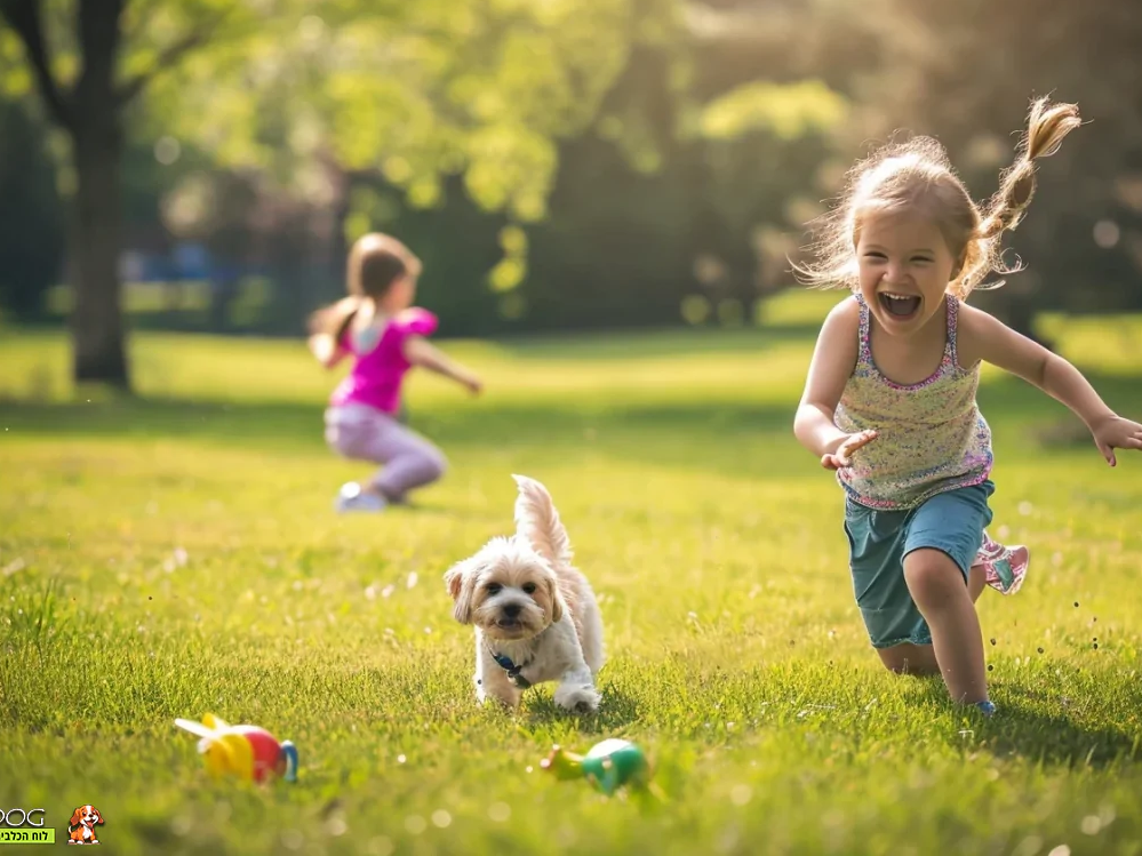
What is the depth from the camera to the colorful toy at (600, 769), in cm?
389.1
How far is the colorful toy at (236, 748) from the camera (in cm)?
400.0
